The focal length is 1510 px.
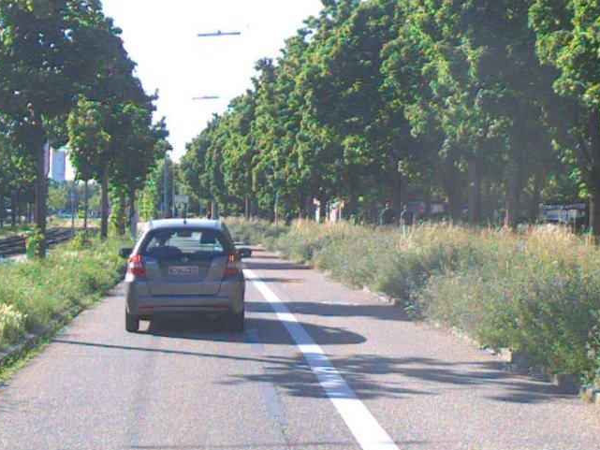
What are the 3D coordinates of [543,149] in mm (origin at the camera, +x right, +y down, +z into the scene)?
(8520, -2549, 53247)

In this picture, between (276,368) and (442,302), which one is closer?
(276,368)

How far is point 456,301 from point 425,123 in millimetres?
36294

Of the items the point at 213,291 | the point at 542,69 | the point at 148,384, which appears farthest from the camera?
the point at 542,69

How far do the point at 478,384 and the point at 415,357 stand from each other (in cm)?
266

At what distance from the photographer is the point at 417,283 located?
75.7 ft

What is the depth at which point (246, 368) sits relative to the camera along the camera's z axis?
15.8 meters

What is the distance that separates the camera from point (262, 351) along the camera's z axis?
1782 cm

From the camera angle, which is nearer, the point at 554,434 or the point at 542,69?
the point at 554,434

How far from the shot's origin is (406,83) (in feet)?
184

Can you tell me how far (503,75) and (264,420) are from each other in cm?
2960

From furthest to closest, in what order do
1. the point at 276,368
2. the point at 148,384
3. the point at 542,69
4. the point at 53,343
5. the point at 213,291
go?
the point at 542,69 → the point at 213,291 → the point at 53,343 → the point at 276,368 → the point at 148,384

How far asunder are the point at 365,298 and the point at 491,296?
10.5 m

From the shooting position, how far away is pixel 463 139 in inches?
2352

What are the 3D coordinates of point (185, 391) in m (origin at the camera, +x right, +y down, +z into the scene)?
(-1.04, 1.45, 13.75)

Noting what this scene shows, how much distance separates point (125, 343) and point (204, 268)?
177cm

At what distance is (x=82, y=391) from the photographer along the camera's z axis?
13.9m

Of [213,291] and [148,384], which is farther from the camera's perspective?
[213,291]

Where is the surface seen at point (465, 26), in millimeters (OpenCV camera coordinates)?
(4779, -5467, 43776)

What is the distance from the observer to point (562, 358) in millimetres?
14096

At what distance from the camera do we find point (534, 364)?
15394mm

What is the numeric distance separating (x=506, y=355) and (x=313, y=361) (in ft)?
7.47

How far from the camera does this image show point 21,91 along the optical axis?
3153 cm
